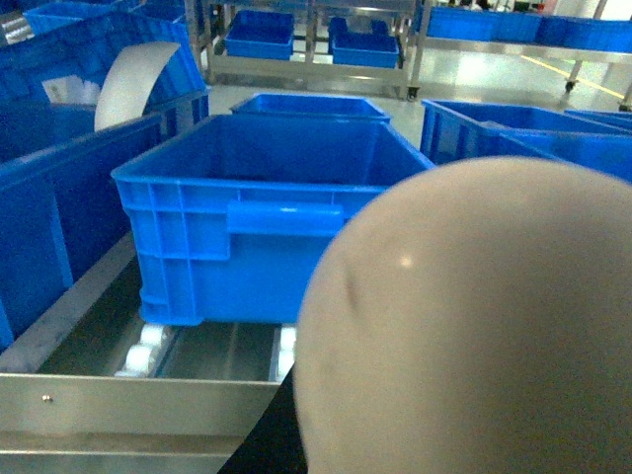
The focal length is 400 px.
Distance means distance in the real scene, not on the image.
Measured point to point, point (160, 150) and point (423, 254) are forty-five centimetres apart.
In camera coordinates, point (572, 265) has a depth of six centimetres.
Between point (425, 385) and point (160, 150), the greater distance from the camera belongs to point (160, 150).
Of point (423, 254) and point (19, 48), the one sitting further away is point (19, 48).
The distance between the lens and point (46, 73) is sixty-seven centimetres.
